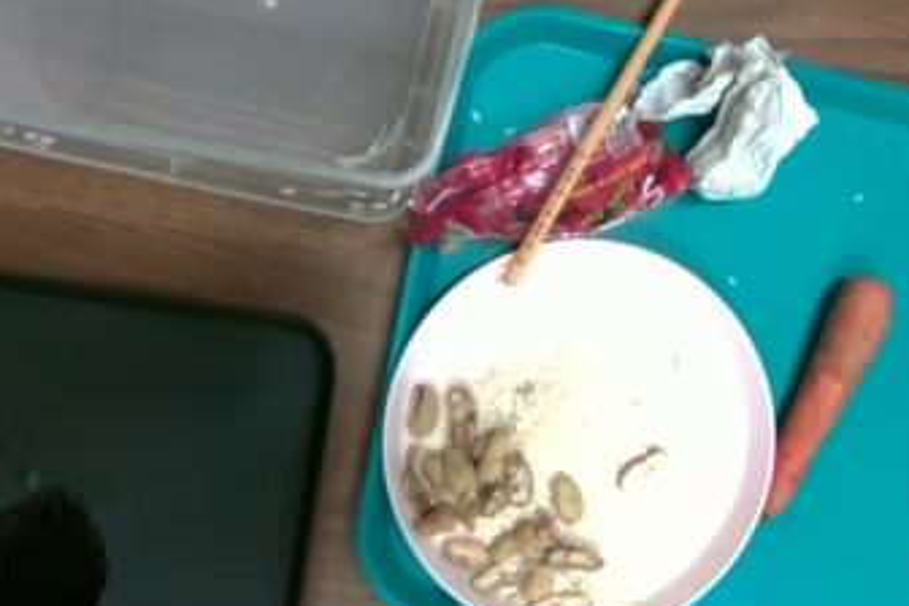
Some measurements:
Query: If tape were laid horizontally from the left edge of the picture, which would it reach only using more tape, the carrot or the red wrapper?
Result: the carrot
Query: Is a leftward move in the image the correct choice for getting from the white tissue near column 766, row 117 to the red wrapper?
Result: yes
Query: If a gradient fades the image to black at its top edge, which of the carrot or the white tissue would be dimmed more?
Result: the white tissue
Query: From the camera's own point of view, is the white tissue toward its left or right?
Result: right
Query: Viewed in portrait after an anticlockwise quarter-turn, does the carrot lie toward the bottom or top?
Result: top
